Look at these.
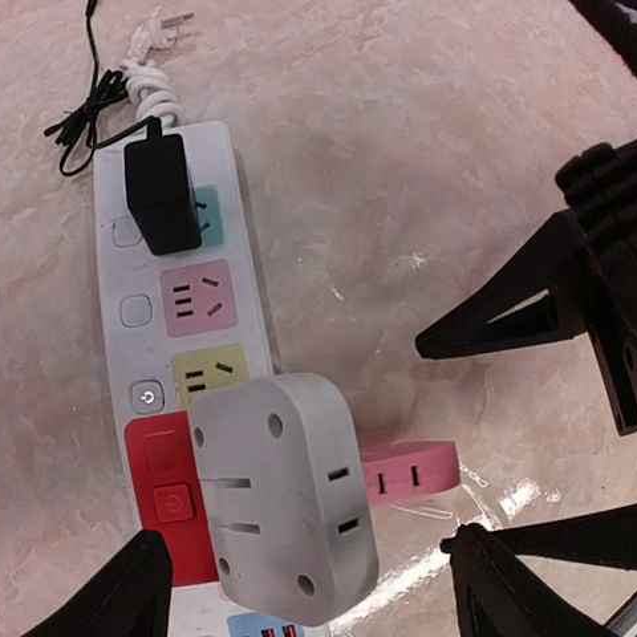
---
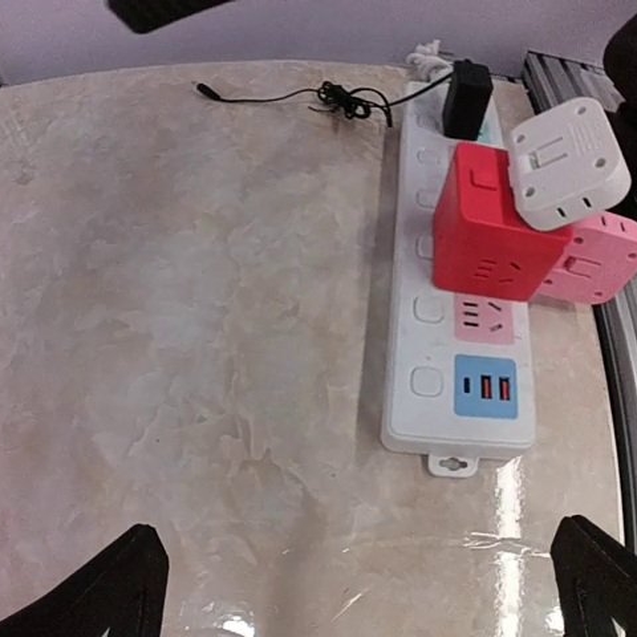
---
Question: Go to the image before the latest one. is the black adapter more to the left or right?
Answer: left

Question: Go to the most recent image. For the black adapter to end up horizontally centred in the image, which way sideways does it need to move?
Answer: left

